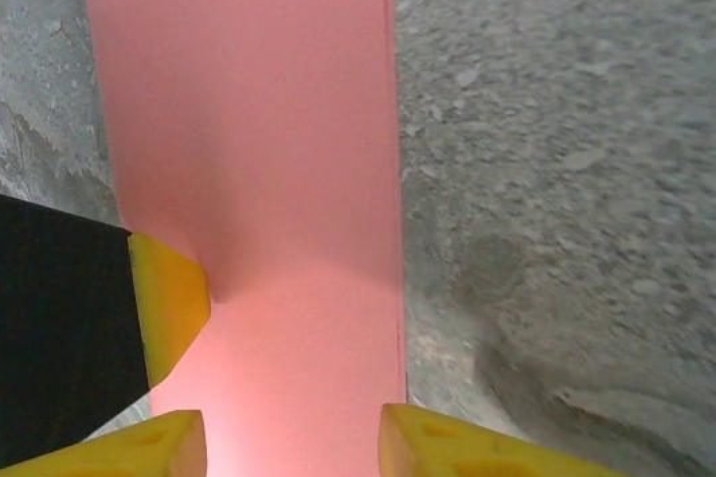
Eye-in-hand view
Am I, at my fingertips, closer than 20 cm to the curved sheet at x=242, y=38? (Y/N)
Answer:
Y.
